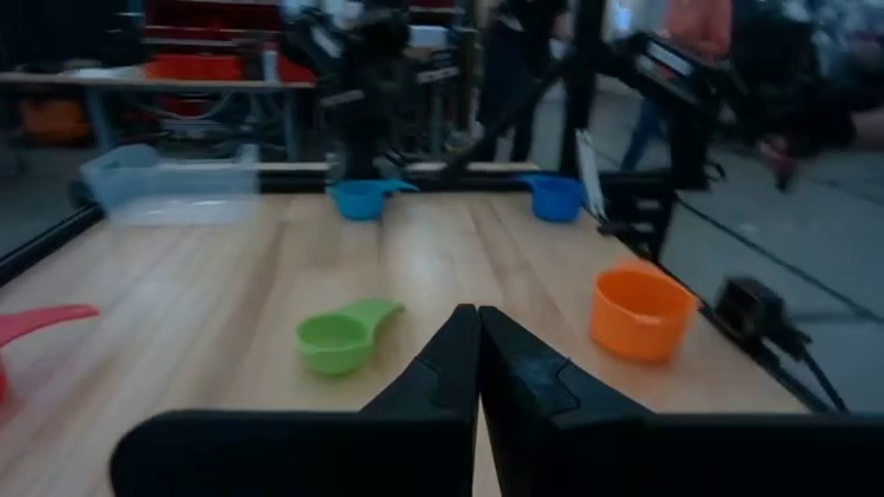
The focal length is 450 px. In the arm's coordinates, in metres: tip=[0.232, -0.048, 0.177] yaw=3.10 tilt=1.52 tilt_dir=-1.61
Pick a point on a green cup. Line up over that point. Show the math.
Green cup: at (336, 333)
Where the gripper would land: below the image
Offset right in the image: about -0.096 m
Offset up in the image: about 0.230 m
Image right, in the arm's axes = (cos(yaw), sin(yaw)) = (cos(3.10), sin(3.10)) = (-0.999, 0.042)
Image up, in the arm's axes = (-sin(yaw), cos(yaw)) = (-0.042, -0.999)
Move = offset right * image right + offset up * image up = -0.096 * (-0.999, 0.042) + 0.230 * (-0.042, -0.999) = (0.086, -0.234) m
Goal = tip + move = (0.232, -0.048) + (0.086, -0.234) = (0.318, -0.282) m
Length of the move = sqrt(0.086^2 + (-0.234)^2) = 0.249 m
Lined up already (within 0.02 m)? 0.249 >= 0.02, so no
